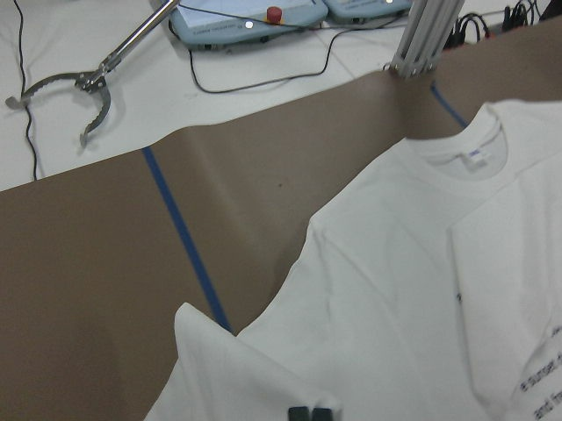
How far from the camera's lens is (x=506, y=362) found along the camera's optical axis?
38.0 cm

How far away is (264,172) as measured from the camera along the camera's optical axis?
0.482m

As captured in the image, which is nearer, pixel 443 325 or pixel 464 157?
pixel 443 325

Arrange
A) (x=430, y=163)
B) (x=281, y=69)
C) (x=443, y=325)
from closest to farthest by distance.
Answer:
(x=443, y=325)
(x=430, y=163)
(x=281, y=69)

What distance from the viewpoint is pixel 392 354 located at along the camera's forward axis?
37.7cm

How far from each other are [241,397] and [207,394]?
0.029 m

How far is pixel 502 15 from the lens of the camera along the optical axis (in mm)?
919

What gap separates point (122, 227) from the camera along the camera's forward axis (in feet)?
1.391

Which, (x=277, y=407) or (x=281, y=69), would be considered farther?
(x=281, y=69)

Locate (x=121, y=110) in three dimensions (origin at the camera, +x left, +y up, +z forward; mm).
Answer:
(256, 165, 655)

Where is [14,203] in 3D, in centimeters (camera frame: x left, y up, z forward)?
(27.9, 0.9, 42.6)

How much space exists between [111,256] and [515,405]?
1.311 feet

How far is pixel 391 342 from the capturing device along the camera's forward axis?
38.3 centimetres

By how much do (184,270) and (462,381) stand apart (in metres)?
0.279

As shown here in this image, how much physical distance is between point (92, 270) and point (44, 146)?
0.305 m

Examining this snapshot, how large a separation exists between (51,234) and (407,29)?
1.639 feet

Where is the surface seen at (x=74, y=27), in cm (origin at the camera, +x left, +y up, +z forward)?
(38.6, 34.5, 75.7)

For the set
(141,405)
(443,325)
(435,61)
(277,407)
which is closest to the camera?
(277,407)

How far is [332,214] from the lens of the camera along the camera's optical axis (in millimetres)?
458

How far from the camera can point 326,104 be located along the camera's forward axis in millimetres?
555

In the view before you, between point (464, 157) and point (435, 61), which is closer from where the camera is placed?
point (464, 157)

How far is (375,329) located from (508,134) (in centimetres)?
35.3

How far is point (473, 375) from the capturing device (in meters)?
0.372
